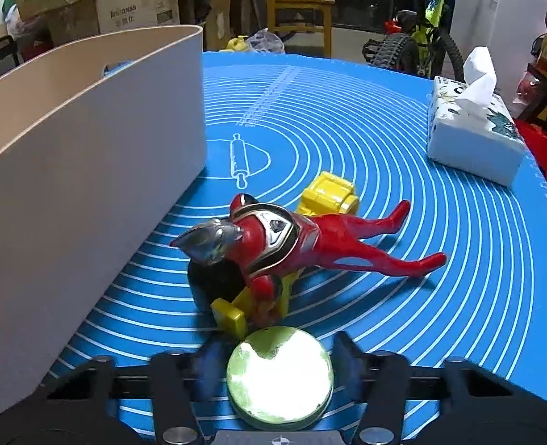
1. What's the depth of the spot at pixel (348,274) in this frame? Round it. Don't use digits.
Nineteen centimetres
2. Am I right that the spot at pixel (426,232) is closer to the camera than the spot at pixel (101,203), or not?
No
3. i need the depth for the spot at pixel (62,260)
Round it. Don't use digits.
Thirteen centimetres
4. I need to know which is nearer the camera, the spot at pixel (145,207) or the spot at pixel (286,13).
The spot at pixel (145,207)
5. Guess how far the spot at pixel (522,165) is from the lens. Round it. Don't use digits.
Twenty-nine centimetres
